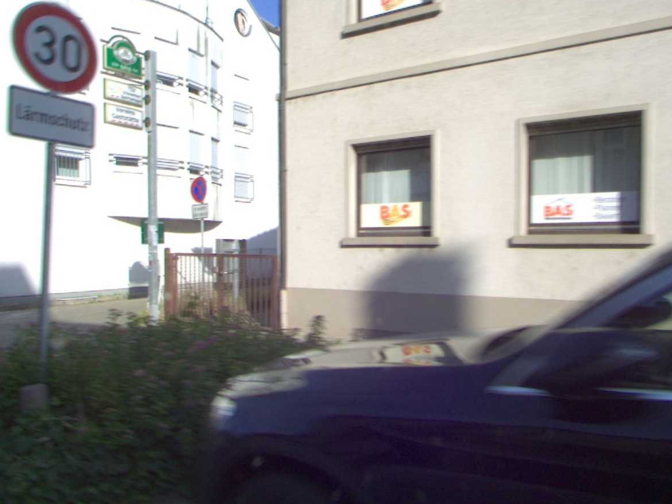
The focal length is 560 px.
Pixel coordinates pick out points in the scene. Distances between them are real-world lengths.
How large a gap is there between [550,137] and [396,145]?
2187mm

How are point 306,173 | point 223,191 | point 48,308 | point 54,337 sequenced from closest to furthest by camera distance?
point 306,173 → point 54,337 → point 48,308 → point 223,191

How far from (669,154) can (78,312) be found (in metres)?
12.4

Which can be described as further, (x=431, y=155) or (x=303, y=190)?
(x=303, y=190)

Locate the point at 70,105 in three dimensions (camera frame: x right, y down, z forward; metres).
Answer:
(-1.87, -0.99, 3.98)

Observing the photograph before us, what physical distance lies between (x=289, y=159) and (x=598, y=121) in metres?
4.75

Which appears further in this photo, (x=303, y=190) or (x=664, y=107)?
(x=303, y=190)

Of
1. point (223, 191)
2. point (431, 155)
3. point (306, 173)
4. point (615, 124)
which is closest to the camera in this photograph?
point (615, 124)

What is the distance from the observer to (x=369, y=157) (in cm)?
915

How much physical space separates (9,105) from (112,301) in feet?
44.0

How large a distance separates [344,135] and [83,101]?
5.20 m

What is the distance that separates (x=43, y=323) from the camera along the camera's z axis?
11.9 meters

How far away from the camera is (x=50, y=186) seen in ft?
52.9

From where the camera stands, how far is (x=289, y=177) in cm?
945

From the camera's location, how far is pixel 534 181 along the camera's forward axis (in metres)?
7.50

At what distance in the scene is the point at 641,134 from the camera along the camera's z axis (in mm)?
6950

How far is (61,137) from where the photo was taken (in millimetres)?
3939

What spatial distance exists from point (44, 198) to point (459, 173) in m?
13.0

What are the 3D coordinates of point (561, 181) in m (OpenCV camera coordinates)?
(3.04, -0.91, 7.54)

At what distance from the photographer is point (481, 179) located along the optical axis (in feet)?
24.9

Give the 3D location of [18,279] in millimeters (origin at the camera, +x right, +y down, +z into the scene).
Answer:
(-8684, 738, 15438)

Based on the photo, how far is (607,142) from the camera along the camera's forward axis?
7.19 metres
